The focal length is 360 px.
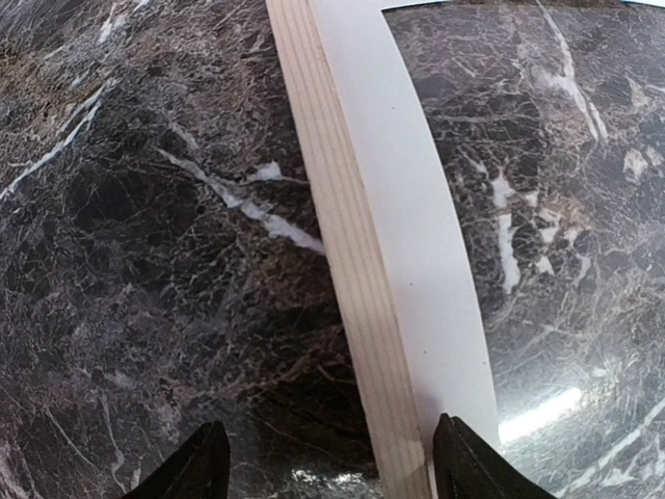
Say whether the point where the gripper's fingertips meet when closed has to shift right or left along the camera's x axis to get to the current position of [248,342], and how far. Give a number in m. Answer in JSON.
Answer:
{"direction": "left", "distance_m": 0.027}

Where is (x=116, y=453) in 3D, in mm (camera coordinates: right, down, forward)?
(-88, 87, 118)

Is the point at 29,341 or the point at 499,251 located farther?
the point at 29,341

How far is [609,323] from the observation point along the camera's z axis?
3.92 inches

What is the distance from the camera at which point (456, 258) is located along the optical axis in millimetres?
109

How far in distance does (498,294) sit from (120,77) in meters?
0.177

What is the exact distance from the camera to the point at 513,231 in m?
0.107

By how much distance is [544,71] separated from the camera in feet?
0.356

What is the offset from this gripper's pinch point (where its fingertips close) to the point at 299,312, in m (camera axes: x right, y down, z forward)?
(-0.010, -0.034, 0.021)

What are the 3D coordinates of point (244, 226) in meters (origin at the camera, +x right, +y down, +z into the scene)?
(-0.026, -0.008, 0.117)

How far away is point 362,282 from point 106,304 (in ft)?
0.331

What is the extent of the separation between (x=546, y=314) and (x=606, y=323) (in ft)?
0.093

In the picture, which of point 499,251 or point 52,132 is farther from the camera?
point 52,132

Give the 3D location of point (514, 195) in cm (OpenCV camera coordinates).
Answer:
(6.4, -1.8, 10.7)

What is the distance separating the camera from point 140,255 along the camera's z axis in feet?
0.399

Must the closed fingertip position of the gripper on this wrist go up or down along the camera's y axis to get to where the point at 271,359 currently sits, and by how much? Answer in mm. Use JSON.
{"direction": "up", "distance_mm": 18}

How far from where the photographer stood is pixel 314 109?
3.92 inches

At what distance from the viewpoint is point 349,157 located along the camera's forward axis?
9.8cm

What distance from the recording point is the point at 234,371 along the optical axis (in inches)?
4.50

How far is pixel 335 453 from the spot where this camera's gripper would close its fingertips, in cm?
2.2

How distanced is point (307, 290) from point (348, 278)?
23 millimetres

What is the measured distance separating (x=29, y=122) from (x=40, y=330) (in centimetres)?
10.9

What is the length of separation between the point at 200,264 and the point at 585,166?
5.69 inches

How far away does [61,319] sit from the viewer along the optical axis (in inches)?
4.92
